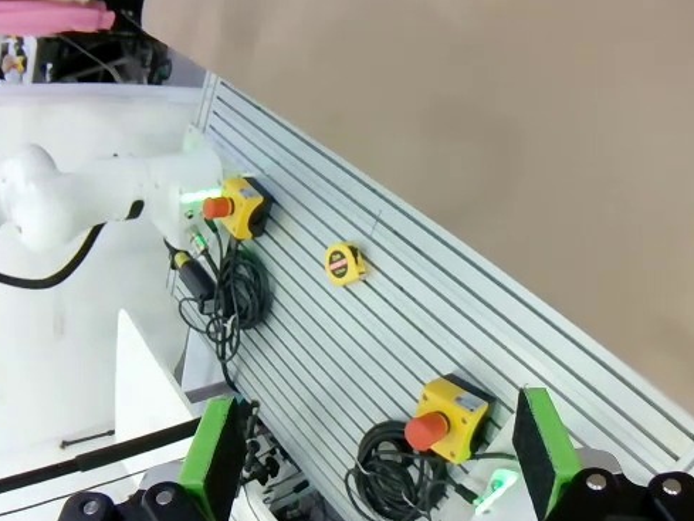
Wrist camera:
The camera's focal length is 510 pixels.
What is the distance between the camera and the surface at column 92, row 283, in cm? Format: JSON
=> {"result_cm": 209.9}
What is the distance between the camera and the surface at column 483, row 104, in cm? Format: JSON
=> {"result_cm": 39.7}
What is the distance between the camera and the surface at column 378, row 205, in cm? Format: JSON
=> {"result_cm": 68.3}
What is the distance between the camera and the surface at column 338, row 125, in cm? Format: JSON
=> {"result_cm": 52.1}
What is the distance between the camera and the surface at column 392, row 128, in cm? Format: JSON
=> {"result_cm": 47.1}
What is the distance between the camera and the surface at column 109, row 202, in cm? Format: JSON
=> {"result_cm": 78.8}
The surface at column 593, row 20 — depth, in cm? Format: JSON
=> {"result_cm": 31.7}
